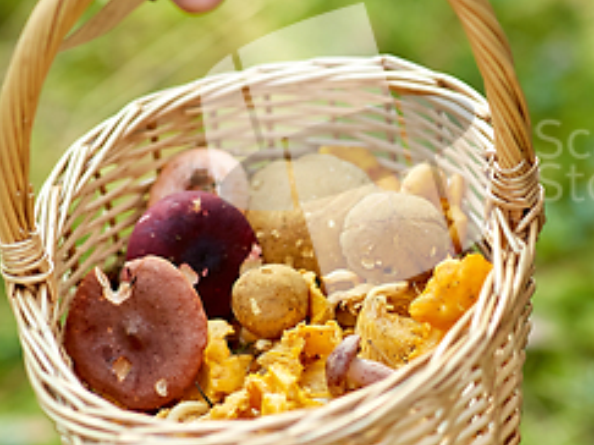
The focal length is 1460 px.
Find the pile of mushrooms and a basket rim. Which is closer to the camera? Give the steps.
Pile of mushrooms: pixel (270, 284), depth: about 72.5 cm
Basket rim: pixel (284, 426), depth: about 61.2 cm
Depths: 61.2 < 72.5
Answer: basket rim
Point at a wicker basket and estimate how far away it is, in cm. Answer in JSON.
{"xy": [341, 443], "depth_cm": 60.6}
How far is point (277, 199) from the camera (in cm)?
79.4
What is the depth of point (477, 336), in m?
0.63
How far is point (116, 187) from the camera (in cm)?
79.8
